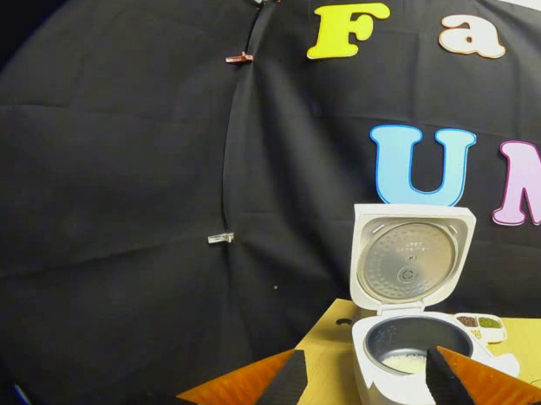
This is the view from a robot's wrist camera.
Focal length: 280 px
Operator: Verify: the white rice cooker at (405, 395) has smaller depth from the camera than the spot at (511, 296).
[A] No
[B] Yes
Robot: B
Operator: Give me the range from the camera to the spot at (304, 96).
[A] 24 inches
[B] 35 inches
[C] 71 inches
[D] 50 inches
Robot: B
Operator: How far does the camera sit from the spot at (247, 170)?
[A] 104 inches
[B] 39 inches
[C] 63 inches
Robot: B
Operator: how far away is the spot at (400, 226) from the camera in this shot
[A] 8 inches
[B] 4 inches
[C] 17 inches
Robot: C
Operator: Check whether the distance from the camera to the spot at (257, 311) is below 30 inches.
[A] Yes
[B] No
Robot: B
